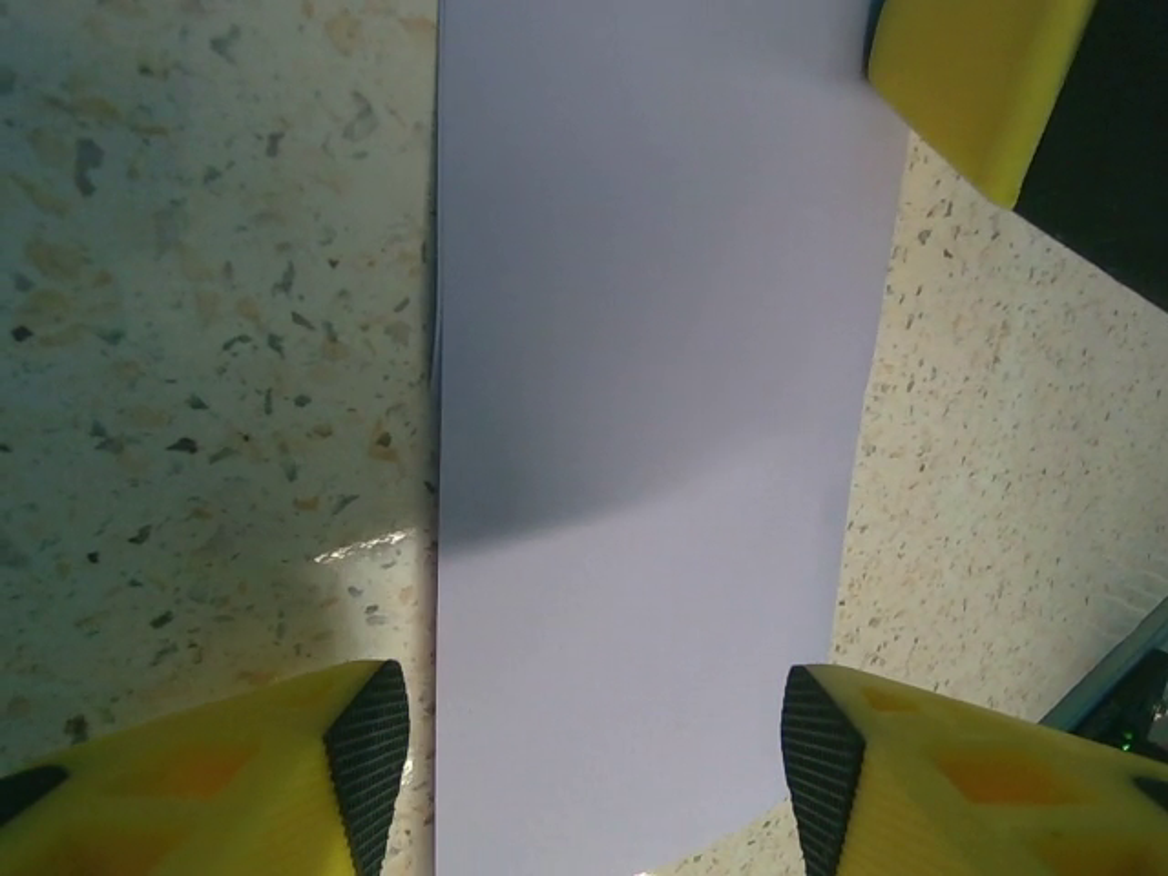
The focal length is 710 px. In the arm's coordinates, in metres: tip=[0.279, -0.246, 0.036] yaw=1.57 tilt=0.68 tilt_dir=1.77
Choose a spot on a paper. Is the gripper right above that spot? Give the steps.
Paper: at (670, 172)
Spot straight below the gripper: (494, 610)
Offset right in the picture ≈ 0.033 m
Offset up in the picture ≈ 0.065 m
Picture right, in the arm's axes = (cos(yaw), sin(yaw)) = (cos(1.57), sin(1.57)) = (0.001, 1.000)
Picture up, in the arm's axes = (-sin(yaw), cos(yaw)) = (-1.000, 0.001)
Move = offset right × picture right + offset up × picture up = 0.033 × (0.001, 1.000) + 0.065 × (-1.000, 0.001) = (-0.065, 0.033) m
New position = tip + move = (0.279, -0.246) + (-0.065, 0.033) = (0.214, -0.213) m
Length of the move = √((-0.065)² + 0.033²) = 0.073 m
Lined up (within 0.02 m)? 0.073 ≥ 0.02, so no
